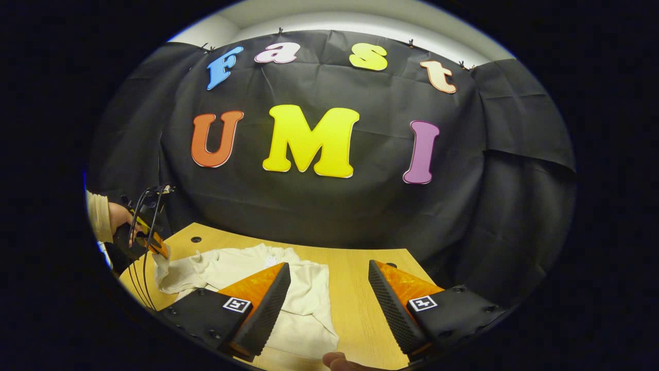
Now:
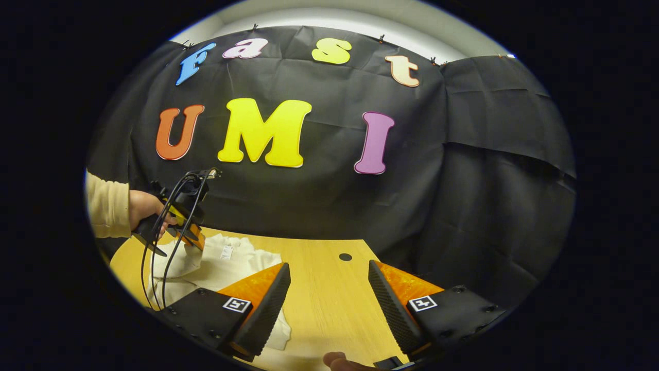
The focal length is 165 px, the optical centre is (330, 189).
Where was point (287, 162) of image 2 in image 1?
[336, 172]
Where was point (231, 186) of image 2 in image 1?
[279, 196]
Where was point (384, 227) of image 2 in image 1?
[428, 236]
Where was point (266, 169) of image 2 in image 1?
[314, 179]
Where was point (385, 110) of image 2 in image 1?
[430, 118]
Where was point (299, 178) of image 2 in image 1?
[349, 188]
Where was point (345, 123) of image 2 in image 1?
[392, 132]
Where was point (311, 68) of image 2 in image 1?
[351, 75]
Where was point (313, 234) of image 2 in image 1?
[359, 244]
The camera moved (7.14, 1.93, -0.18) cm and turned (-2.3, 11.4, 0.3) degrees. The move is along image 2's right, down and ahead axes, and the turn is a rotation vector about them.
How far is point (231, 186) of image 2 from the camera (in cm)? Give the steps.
In image 1: (279, 196)
Lens distortion: too large to triangulate
Estimated depth ≈ 59.2 cm
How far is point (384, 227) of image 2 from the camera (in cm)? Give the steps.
In image 1: (428, 236)
Lens distortion: too large to triangulate
Estimated depth ≈ 80.5 cm
